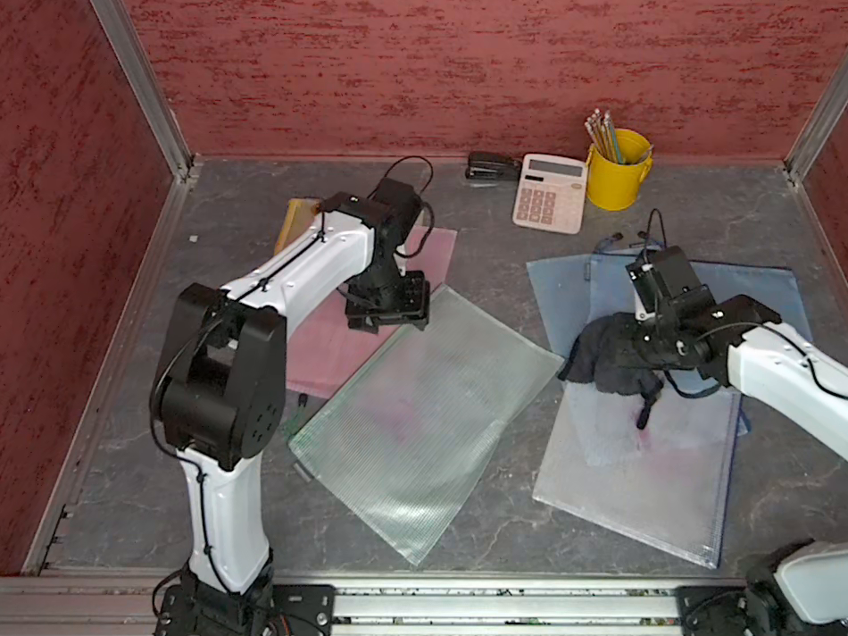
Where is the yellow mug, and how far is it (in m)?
(613, 183), 1.123 m
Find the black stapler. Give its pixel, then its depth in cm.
(482, 169), 120.5 cm
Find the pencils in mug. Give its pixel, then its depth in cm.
(601, 128), 105.6 cm
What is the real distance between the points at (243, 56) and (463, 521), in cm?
80.2
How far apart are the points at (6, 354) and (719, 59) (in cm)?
111.8
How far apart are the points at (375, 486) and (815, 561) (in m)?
0.506
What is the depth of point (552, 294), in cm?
105.1
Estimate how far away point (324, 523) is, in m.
0.826
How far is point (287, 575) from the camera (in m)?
0.803
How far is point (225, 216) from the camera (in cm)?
114.9
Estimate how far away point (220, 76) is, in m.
1.119
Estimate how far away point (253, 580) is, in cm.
65.2
